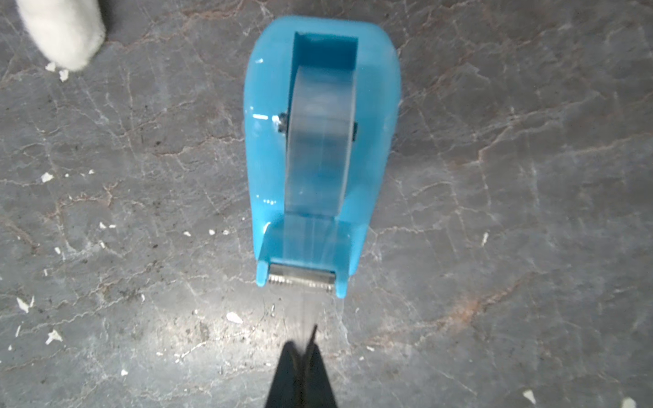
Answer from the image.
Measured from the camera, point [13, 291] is 6.7 inches away.
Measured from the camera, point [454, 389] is 7.0 inches away.
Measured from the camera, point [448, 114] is 5.6 inches away.
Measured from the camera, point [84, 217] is 6.3 inches away.
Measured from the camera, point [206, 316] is 6.7 inches away.
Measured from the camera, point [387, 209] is 6.1 inches away.
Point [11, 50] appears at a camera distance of 5.5 inches.
